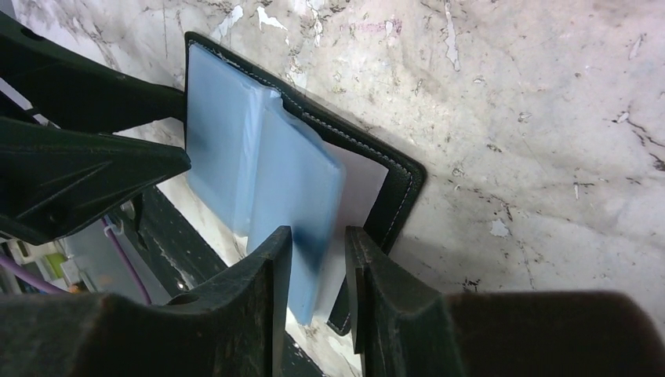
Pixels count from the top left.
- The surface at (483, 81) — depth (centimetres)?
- about 10.2 centimetres
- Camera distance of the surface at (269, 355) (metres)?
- about 0.088 metres
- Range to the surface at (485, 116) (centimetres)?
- about 10.5 centimetres
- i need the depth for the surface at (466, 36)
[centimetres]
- about 10.1 centimetres
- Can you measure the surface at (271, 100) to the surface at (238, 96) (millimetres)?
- about 20 millimetres
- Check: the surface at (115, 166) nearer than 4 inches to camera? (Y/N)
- N
